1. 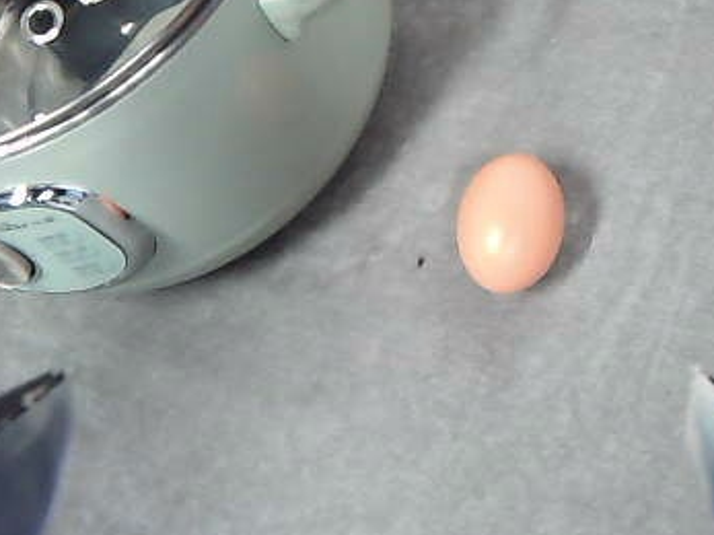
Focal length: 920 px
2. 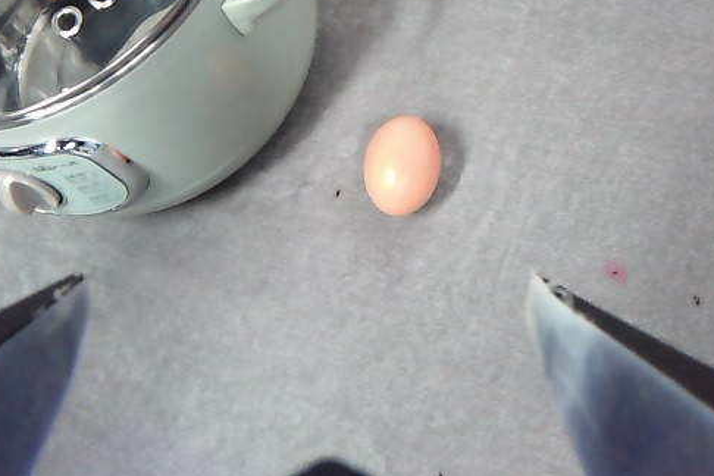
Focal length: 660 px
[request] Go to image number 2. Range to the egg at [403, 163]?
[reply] The picture puts the egg at [403, 163] at a depth of 354 mm.
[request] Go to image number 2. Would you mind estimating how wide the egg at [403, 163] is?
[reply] The true width of the egg at [403, 163] is 42 mm.
